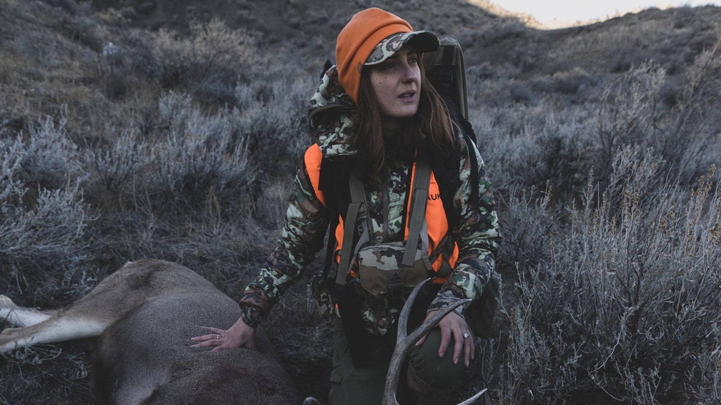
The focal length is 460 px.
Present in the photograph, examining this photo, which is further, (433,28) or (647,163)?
(433,28)

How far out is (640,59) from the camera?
49.9ft

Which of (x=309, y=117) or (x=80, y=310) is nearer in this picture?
(x=309, y=117)

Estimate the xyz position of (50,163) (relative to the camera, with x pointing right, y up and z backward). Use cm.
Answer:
(-291, 37, -428)

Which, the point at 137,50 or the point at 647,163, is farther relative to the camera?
the point at 137,50

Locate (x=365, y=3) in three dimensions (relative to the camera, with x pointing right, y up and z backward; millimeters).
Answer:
(309, 13625, -31266)

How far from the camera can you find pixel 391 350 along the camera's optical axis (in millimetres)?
2436

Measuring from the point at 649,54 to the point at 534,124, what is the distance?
10710mm

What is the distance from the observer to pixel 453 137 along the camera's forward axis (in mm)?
2283

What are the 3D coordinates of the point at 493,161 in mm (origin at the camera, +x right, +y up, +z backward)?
(1525, 475, -5230)

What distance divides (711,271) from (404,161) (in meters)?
1.55

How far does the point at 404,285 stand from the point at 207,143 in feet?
13.4

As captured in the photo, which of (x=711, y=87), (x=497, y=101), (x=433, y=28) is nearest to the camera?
(x=711, y=87)

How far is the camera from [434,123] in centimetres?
226

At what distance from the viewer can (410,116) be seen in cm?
232

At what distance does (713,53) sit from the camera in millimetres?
5680

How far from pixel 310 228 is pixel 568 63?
694 inches

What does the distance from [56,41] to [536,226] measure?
10634 mm

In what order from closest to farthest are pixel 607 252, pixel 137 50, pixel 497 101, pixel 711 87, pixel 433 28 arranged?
pixel 607 252 → pixel 711 87 → pixel 137 50 → pixel 497 101 → pixel 433 28

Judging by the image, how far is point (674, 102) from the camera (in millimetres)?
9812

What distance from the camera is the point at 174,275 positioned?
3273 mm

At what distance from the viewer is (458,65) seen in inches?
107

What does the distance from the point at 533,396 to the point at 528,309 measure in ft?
1.30
